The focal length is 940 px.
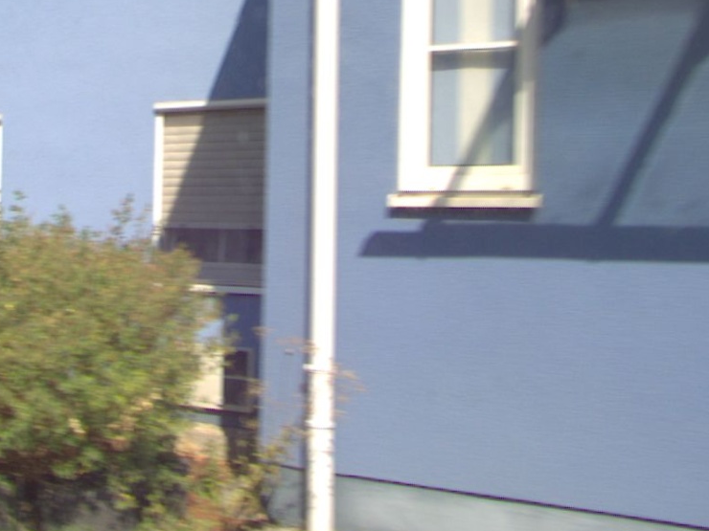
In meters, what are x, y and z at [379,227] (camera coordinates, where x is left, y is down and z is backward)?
(-0.10, -0.18, -4.54)

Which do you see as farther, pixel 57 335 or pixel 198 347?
pixel 198 347

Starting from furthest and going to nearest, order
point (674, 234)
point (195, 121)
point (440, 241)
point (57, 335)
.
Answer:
point (195, 121), point (440, 241), point (674, 234), point (57, 335)

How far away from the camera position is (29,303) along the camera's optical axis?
3.97 metres

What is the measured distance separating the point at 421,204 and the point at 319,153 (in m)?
0.55

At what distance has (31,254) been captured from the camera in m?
4.22

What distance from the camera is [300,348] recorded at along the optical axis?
448 centimetres

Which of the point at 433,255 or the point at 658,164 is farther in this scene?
the point at 433,255

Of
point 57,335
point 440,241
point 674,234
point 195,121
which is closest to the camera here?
point 57,335

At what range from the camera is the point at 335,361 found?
14.4 ft

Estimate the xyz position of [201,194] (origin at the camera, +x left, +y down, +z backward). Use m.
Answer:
(1.07, -0.48, -6.54)

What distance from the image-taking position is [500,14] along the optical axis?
4.57 m

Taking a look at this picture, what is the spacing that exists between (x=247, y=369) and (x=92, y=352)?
2.57m

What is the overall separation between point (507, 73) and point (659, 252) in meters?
1.03

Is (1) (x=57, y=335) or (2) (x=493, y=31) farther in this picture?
(2) (x=493, y=31)

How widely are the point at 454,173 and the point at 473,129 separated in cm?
23

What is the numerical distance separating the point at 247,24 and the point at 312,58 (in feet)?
6.21

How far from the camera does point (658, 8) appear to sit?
4.17 metres

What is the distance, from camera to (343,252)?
181 inches

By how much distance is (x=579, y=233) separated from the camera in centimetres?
428

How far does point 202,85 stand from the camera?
21.2 feet

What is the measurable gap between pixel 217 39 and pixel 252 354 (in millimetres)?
2105

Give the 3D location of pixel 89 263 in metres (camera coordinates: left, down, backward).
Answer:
(1.24, 0.00, -4.27)
